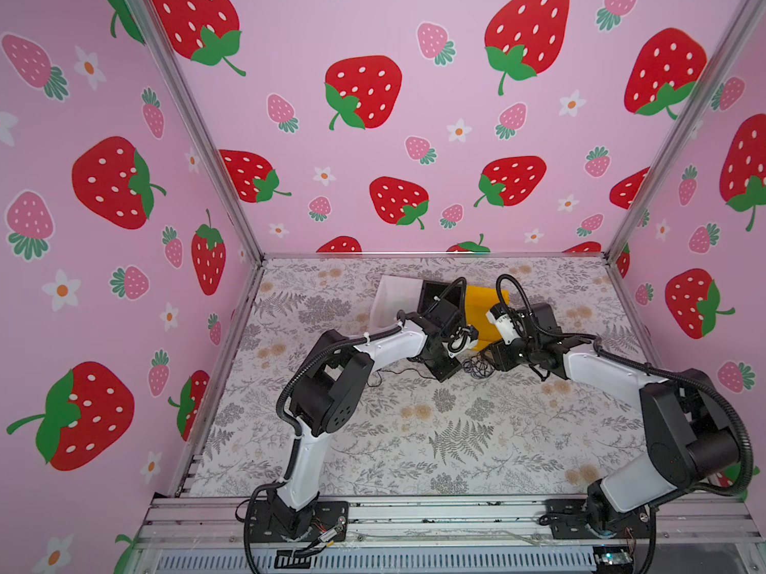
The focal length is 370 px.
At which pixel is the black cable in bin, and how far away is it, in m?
(437, 314), 0.802 m
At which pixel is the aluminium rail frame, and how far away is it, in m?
(173, 534), 0.739 m
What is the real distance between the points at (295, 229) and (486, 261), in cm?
62.9
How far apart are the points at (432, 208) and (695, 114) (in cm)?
69.0
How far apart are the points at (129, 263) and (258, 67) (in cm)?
50.5
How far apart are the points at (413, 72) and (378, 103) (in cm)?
10.8
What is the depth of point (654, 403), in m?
0.465
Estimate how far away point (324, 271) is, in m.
1.198
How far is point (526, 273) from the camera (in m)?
1.196
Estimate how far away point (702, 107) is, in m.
0.872
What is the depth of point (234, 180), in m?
1.049
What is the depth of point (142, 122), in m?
0.761
